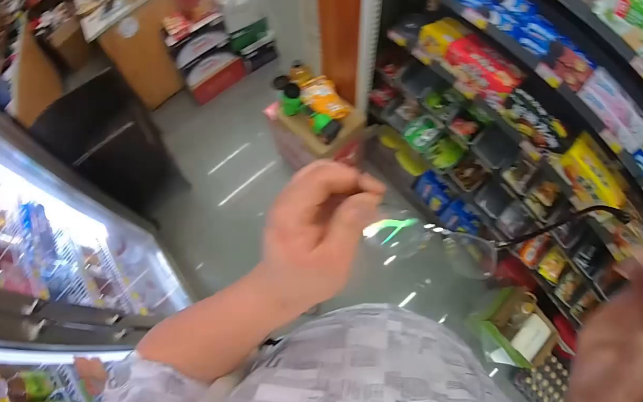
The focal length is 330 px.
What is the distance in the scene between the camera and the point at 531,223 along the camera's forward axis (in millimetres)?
1050

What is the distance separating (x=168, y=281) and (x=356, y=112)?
3.678 ft

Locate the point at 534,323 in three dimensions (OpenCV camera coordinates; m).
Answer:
(0.954, 0.551, 1.153)

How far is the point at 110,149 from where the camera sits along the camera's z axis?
139.0 cm

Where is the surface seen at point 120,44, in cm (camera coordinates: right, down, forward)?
(-119.8, -92.4, 148.0)

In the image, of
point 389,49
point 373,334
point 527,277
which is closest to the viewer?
point 373,334

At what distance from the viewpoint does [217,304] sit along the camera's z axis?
0.31 metres

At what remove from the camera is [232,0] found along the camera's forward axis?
1.64 meters

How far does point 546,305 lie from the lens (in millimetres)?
1104

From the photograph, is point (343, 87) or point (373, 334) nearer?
point (373, 334)

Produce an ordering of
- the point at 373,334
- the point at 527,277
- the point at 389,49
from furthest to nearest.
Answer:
the point at 527,277 → the point at 389,49 → the point at 373,334

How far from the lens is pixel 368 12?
893 millimetres

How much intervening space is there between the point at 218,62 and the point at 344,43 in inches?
45.38

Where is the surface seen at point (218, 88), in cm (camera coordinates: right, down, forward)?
(-72.7, -78.8, 210.6)

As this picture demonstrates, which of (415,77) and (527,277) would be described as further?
(527,277)

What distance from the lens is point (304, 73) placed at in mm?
1404

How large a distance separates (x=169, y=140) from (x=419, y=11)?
1.89m

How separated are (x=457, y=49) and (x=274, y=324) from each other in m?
0.90

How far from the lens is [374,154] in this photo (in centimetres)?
170.6

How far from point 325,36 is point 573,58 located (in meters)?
0.91

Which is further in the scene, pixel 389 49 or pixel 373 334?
pixel 389 49

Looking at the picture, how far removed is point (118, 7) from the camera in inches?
53.64

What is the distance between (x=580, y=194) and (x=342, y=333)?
0.82 metres
